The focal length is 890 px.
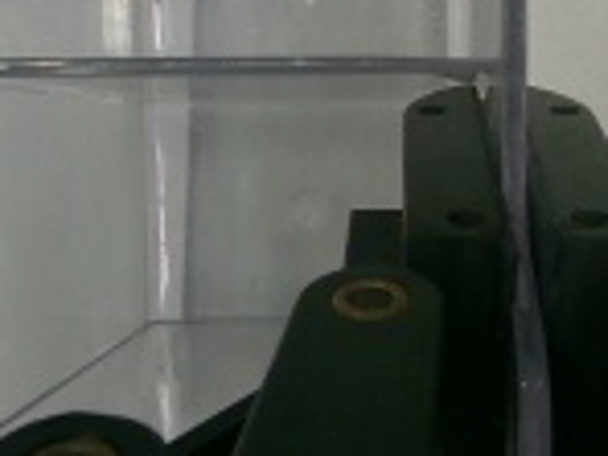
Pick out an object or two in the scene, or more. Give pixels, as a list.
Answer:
- thin clear divider [170,67]

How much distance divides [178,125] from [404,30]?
0.163ft

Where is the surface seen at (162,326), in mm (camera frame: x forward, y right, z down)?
(187, -28, 20)

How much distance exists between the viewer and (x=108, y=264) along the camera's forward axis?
0.185m

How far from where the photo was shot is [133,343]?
0.184 m

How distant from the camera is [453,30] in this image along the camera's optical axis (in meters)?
0.170

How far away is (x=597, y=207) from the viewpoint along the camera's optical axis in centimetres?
8.4

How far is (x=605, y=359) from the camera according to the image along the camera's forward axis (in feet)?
0.255

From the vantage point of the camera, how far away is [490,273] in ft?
0.265

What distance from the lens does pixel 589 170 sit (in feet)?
0.299

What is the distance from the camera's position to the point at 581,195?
0.283 ft

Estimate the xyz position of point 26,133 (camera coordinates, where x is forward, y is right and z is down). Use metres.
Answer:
(0.181, -0.053, -0.018)

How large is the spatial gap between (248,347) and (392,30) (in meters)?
0.069
